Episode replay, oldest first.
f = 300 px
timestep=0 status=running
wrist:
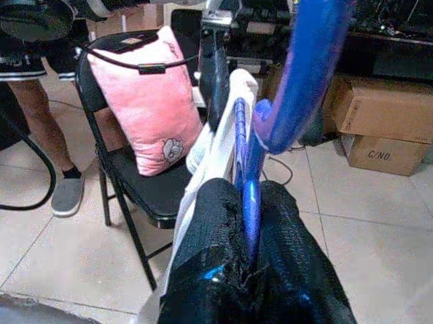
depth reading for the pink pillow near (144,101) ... 78.5cm
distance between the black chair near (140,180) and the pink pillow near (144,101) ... 23.2cm
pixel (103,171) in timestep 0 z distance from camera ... 88.4cm
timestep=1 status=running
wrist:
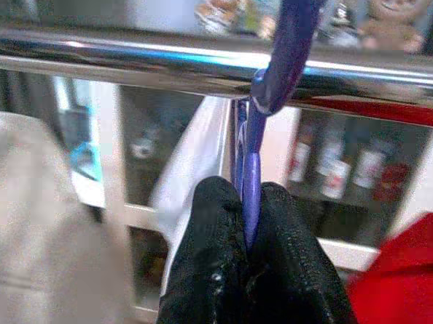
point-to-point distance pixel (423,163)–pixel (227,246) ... 63.1cm
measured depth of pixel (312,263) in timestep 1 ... 6.0cm
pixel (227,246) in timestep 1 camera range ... 6.2cm
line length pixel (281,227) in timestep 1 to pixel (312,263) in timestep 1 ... 1.1cm
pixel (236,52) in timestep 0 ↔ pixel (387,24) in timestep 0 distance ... 125.2cm
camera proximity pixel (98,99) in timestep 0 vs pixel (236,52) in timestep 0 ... pixel (236,52) in timestep 0
